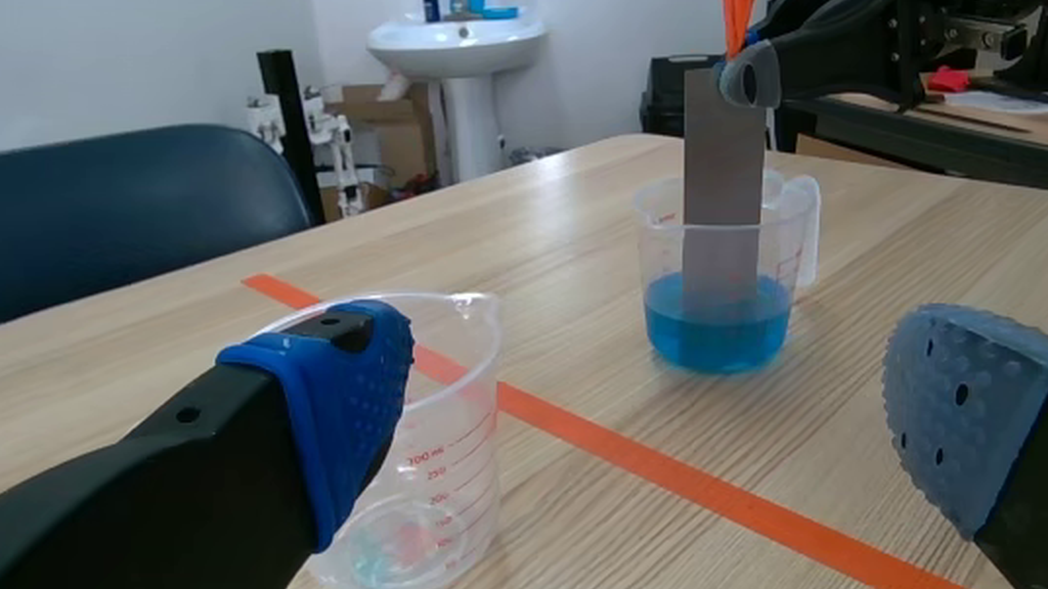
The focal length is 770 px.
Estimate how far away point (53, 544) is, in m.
0.063
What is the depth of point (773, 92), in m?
0.342
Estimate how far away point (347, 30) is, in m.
2.514
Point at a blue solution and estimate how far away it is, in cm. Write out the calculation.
Pixel: (745, 333)
Endpoints: (648, 319), (786, 328)
Size in the image = sqrt((786 - 648)^2 + (328 - 319)^2) = 138 px
Physical size ≈ 7.3 cm
Depth = focal length * physical size / size in the image = 770 * 7.3 / 138 = 40.7 cm
